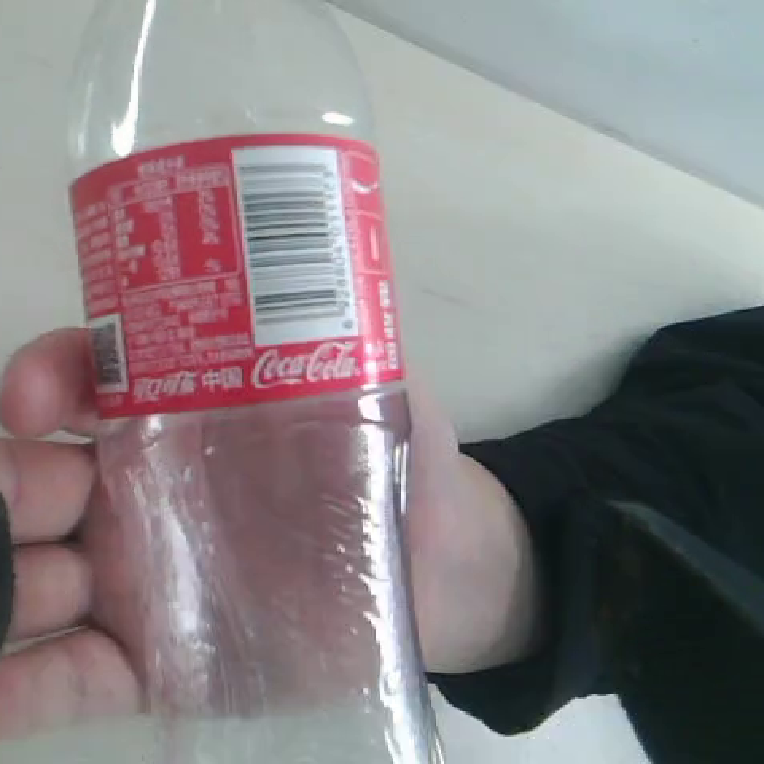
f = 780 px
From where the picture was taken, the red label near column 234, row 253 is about 12 cm away.
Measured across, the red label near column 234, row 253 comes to 5 cm.
